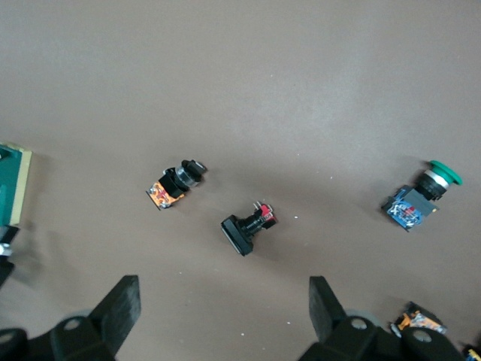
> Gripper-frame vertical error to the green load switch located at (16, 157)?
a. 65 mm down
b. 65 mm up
b
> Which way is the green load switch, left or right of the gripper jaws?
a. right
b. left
b
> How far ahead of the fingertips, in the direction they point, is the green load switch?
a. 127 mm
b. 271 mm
b
